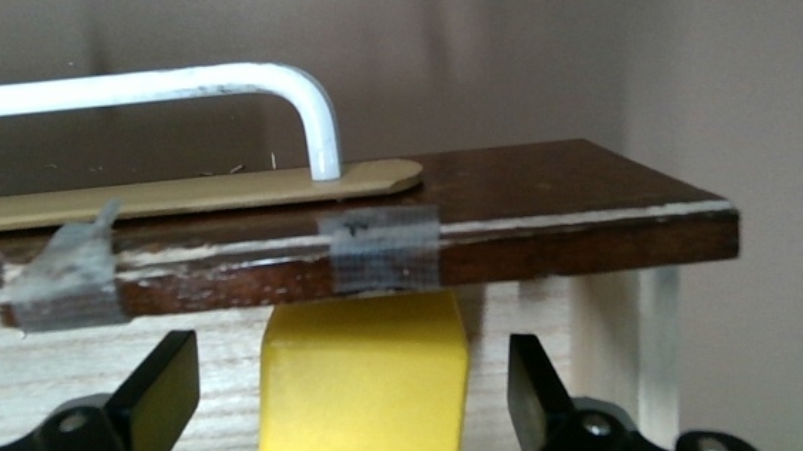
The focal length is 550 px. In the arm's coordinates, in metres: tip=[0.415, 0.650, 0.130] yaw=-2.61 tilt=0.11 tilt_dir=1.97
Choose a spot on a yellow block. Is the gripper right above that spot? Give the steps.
Yellow block: pixel (365, 374)
Going straight down, the gripper lands at: (358, 349)
Offset right in the image ≈ 0.003 m
Offset up in the image ≈ 0.010 m (as if seen from straight overhead; perspective puts the point's pixel below the landing spot)
Image right, in the arm's axes = (cos(yaw), sin(yaw)) = (cos(-2.61), sin(-2.61)) = (-0.862, -0.507)
Image up, in the arm's axes = (-sin(yaw), cos(yaw)) = (0.507, -0.862)
Move = offset right × image right + offset up × image up = 0.003 × (-0.862, -0.507) + 0.010 × (0.507, -0.862) = (0.002, -0.010) m
Goal = tip + move = (0.415, 0.650) + (0.002, -0.010) = (0.417, 0.640) m
Distance to move = √(0.002² + (-0.010)²) = 0.010 m
Lined up (within 0.02 m)? 0.010 < 0.02, so yes
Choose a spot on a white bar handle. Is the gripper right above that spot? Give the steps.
White bar handle: pixel (292, 83)
Going straight down, the gripper lands at: (358, 349)
Offset right in the image ≈ -0.014 m
Offset up in the image ≈ 0.080 m
Image right, in the arm's axes = (cos(yaw), sin(yaw)) = (cos(-2.61), sin(-2.61)) = (-0.862, -0.507)
Image up, in the arm's axes = (-sin(yaw), cos(yaw)) = (0.507, -0.862)
Move = offset right × image right + offset up × image up = -0.014 × (-0.862, -0.507) + 0.080 × (0.507, -0.862) = (0.053, -0.062) m
Goal = tip + move = (0.415, 0.650) + (0.053, -0.062) = (0.468, 0.588) m
Distance to move = √(0.053² + (-0.062)²) = 0.082 m
Lined up (within 0.02 m)? 0.082 ≥ 0.02, so no
